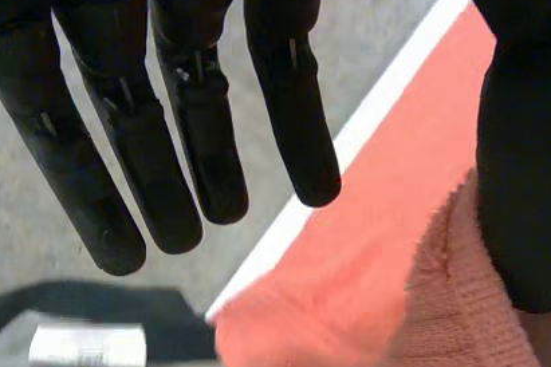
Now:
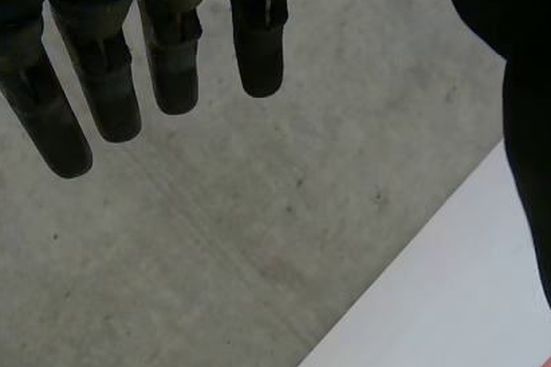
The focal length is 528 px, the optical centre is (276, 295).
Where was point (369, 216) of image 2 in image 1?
[361, 5]
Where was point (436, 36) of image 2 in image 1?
out of view
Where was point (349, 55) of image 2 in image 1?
out of view
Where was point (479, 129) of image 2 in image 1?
out of view
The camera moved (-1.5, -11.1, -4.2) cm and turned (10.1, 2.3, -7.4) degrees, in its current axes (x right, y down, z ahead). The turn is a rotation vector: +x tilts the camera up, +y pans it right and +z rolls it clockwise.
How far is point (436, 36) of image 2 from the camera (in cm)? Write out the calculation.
In image 1: out of view, so can't triangulate
Estimated depth ≈ 77.8 cm
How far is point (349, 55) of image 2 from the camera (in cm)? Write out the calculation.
In image 1: out of view, so can't triangulate
Estimated depth ≈ 72.8 cm
